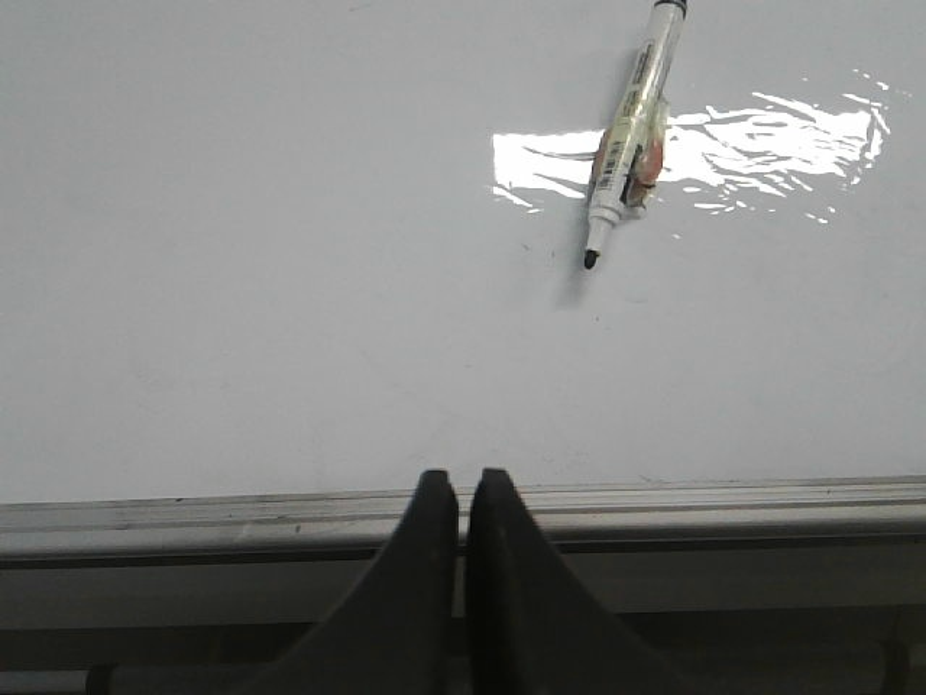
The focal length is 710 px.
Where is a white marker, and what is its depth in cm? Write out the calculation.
Position in the image: (628, 162)
Edges: (612, 126), (661, 142)
Size in the image = sqrt((661 - 612)**2 + (142 - 126)**2) = 52 px
Physical size ~ 2.3 cm
Distance = focal length * physical size / size in the image = 710 * 2.3 / 52 = 31.4 cm
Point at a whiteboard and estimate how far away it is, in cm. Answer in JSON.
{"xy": [294, 223], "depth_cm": 31.9}
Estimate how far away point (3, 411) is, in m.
0.295
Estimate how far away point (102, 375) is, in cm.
29.9
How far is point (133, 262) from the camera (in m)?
0.314
